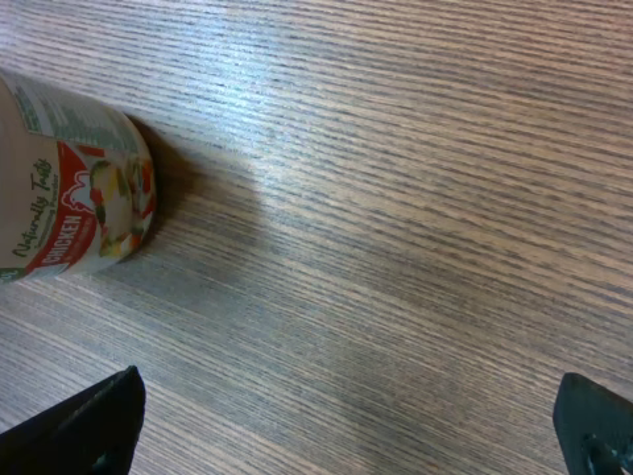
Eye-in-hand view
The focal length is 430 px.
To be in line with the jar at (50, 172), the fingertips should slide 8.4 centimetres left.
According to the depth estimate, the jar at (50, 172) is 11.9 centimetres from the camera.
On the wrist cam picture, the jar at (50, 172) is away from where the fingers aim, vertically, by 3.8 centimetres up.
